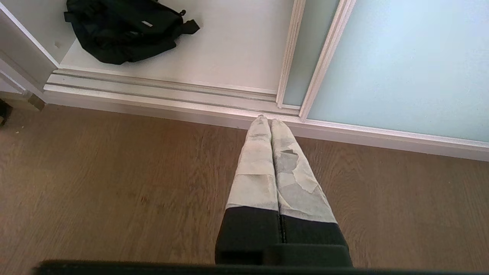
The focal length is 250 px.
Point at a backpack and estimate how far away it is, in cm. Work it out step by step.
Location: (128, 29)
Edge pixels: (74, 32), (195, 32)
Apparent size = 195 - 74 = 121 px
Actual size ~ 39.2 cm
Distance = focal length * actual size / apparent size = 250 * 39.2 / 121 = 81.0 cm
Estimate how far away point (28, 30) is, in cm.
69.5
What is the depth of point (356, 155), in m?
0.794
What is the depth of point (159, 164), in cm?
75.5
